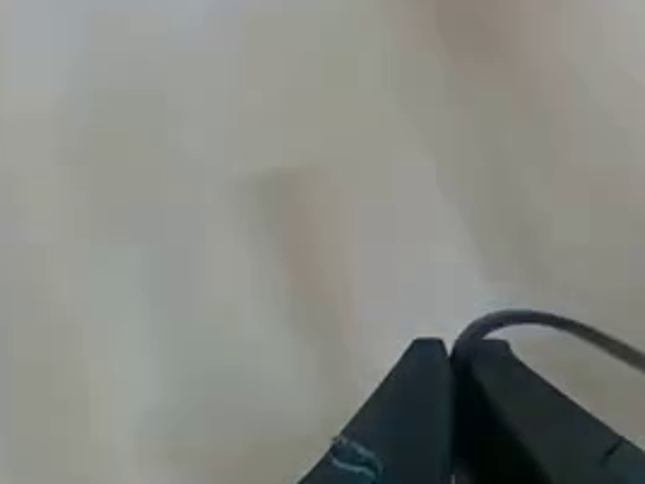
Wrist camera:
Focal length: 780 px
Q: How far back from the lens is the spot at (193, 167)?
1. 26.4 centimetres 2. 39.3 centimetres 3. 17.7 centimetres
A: 3.
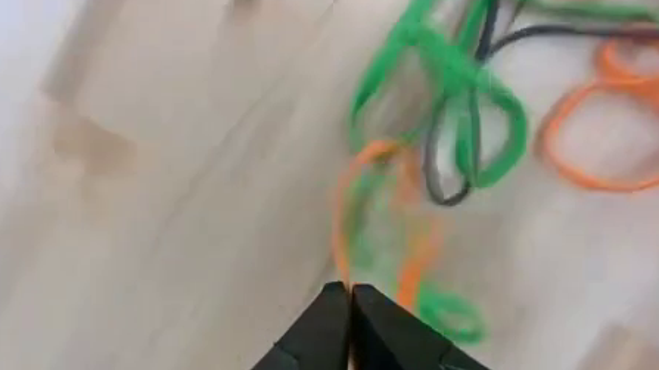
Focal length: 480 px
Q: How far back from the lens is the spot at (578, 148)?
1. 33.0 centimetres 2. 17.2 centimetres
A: 2.
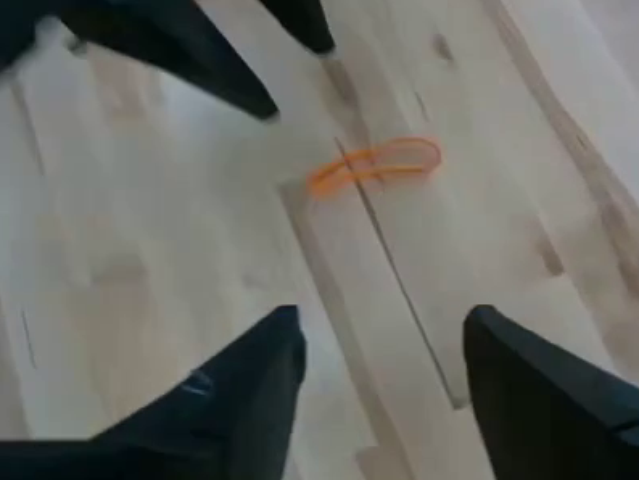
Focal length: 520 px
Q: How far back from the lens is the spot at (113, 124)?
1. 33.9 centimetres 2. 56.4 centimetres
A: 1.
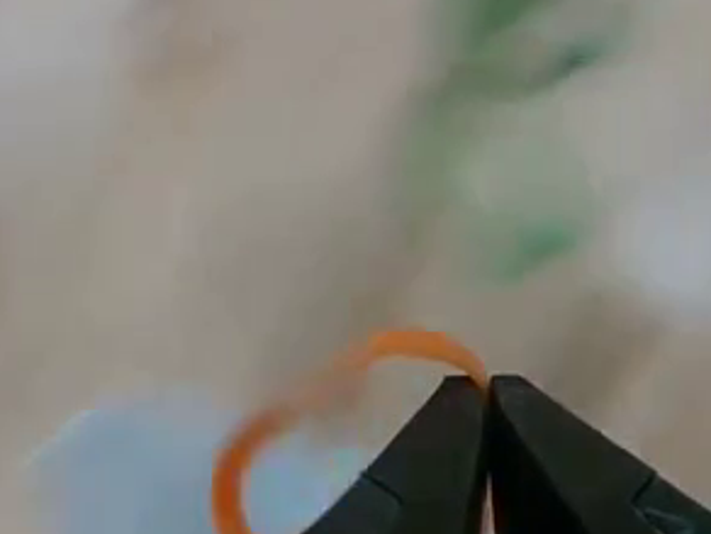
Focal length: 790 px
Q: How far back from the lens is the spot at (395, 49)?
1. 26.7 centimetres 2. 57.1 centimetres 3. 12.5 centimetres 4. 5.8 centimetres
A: 1.
